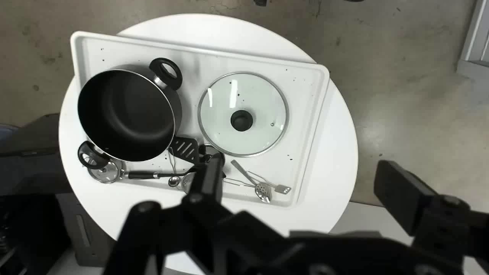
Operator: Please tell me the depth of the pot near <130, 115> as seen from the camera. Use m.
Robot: 0.809 meters
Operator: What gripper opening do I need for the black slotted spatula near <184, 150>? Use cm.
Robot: 8.7 centimeters
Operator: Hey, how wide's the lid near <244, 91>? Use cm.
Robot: 24.8 centimeters
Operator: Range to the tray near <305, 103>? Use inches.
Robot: 28.9 inches
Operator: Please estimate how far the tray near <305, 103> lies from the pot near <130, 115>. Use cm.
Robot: 49.7 centimeters
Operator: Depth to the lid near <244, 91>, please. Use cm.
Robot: 74.2 centimeters
